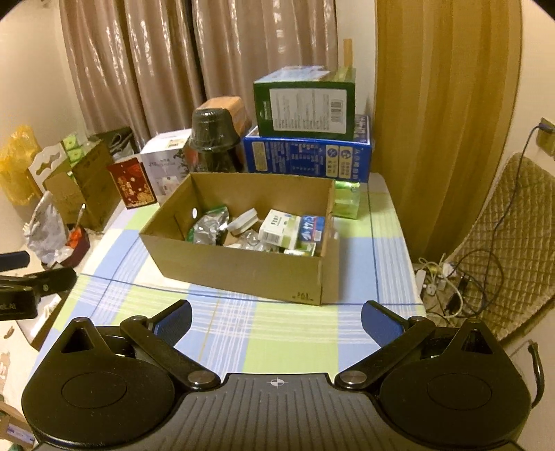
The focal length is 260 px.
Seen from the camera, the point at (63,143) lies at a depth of 1093 millimeters.
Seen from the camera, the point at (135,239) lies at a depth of 616 millimeters.
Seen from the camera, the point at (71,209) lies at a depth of 1045 millimeters.
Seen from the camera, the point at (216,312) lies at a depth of 457 millimeters.
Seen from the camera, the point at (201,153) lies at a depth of 585 millimeters.
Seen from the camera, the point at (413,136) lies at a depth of 641 millimeters.
